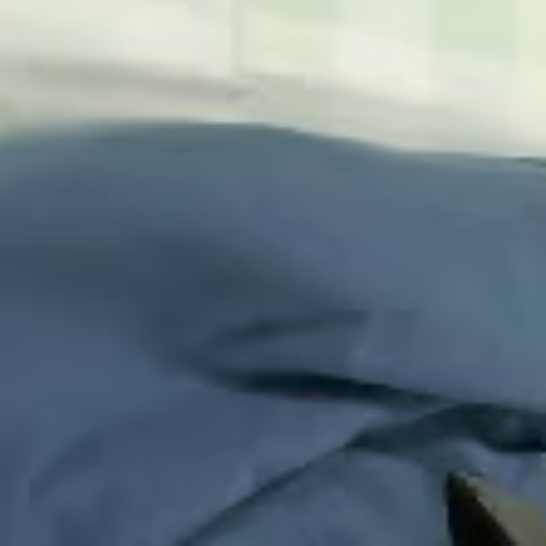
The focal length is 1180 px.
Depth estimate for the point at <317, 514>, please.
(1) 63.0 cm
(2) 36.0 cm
2
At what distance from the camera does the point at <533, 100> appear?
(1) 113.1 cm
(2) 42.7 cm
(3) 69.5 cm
2
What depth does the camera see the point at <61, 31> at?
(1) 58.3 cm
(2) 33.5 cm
2
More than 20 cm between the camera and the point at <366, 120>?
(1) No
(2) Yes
2
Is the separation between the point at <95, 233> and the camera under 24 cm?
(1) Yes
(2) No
2
